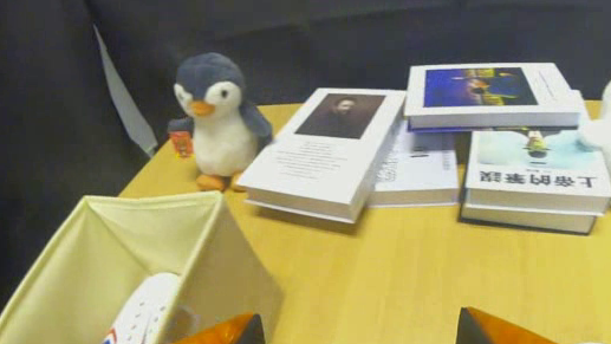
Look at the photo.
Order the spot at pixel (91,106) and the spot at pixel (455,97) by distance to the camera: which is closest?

the spot at pixel (455,97)

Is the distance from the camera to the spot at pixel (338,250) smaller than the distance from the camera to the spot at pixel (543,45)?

yes

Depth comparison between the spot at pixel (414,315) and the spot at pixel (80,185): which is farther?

the spot at pixel (80,185)

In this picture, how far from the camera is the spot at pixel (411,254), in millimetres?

422 millimetres

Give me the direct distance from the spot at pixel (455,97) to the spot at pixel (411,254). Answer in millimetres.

252 millimetres

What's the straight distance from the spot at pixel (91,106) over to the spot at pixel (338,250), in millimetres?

880 millimetres

